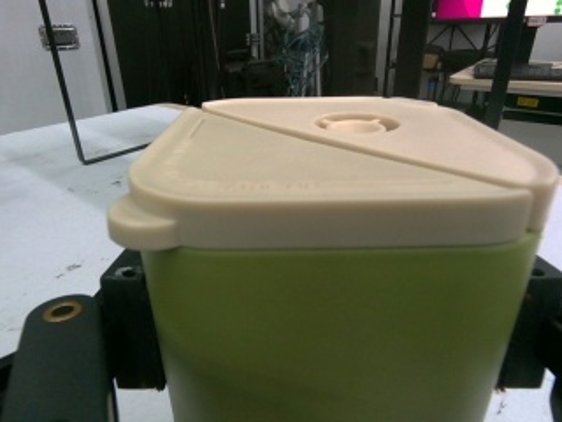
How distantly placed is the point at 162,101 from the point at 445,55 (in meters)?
1.878

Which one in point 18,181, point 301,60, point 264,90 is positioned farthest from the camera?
point 301,60

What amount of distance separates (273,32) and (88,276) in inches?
103.45

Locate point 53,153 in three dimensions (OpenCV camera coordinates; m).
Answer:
(-0.278, -0.070, 0.462)

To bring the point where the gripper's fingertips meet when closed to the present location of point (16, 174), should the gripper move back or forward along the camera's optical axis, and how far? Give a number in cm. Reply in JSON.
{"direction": "forward", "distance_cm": 28.7}

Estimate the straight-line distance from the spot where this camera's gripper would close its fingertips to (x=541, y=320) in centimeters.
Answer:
5.9

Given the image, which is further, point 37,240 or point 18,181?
point 18,181

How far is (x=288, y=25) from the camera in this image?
2.513 m

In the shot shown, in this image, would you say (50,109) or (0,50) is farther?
(50,109)

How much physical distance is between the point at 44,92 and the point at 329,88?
1.561 meters

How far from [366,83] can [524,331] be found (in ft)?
8.305

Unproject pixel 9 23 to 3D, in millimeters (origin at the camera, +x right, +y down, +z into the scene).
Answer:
(-1118, -772, 1553)

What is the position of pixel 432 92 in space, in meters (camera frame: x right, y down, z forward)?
(1.108, -0.866, 2.778)

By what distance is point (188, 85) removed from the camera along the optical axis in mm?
2160

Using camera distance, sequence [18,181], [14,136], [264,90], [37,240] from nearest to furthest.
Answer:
[37,240]
[18,181]
[14,136]
[264,90]

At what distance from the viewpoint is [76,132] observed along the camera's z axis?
409mm

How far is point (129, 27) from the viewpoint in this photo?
1.881 meters

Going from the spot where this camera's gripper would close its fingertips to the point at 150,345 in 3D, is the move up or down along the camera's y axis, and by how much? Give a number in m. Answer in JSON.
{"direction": "down", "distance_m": 0.021}

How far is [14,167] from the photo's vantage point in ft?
1.369

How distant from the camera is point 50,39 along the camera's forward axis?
37.2 cm

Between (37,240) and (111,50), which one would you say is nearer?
(37,240)

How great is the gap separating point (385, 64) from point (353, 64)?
2.467ft

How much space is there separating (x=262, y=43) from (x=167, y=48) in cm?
73.2

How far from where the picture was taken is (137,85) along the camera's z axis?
6.533 feet

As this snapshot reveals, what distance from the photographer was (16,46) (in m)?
1.586

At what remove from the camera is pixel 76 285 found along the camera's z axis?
0.229 metres

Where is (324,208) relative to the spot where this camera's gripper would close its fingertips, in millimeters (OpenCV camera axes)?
(-2, -7, -61)
